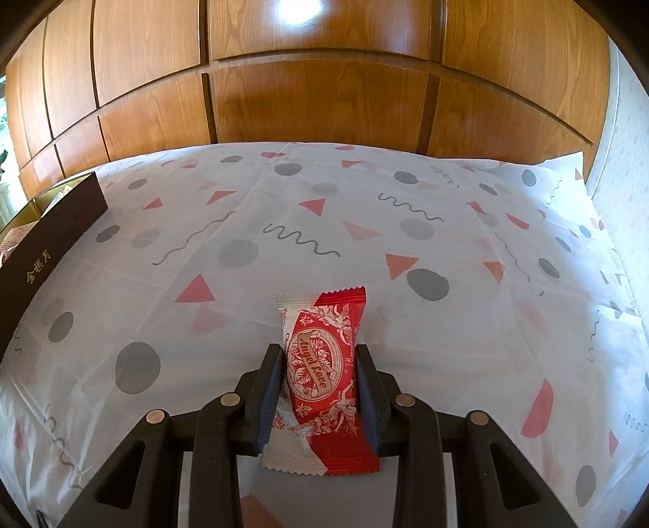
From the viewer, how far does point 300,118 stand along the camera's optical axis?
388 mm

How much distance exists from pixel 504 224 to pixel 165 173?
17.67 inches

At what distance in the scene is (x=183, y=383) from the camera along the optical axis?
10.3 cm

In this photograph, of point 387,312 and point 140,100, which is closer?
point 387,312

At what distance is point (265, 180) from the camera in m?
0.27

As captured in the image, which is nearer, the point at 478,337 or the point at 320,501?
the point at 320,501

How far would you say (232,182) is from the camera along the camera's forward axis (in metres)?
0.27

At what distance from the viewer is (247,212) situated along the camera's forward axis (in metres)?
0.22

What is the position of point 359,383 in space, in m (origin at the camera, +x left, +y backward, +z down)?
(-0.015, -0.097, 0.049)

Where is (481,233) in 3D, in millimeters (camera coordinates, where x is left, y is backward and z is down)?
(-156, -216, -33)

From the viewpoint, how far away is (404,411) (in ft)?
0.23

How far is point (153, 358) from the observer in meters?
0.11

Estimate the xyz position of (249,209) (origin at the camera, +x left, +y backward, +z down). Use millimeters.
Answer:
(68, -223, -50)

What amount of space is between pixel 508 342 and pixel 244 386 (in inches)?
6.17

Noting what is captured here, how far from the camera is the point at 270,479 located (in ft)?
0.24

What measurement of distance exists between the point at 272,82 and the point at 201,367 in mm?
436

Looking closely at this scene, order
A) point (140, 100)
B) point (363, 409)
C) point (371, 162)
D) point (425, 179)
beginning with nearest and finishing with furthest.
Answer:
1. point (363, 409)
2. point (425, 179)
3. point (371, 162)
4. point (140, 100)

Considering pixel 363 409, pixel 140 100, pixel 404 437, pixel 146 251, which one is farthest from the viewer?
pixel 140 100

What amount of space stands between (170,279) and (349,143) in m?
0.37

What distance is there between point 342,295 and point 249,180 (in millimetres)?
202

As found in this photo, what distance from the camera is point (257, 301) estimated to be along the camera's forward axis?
0.15 m

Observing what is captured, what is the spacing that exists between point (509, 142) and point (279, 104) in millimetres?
410

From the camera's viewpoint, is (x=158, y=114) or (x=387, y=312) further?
(x=158, y=114)
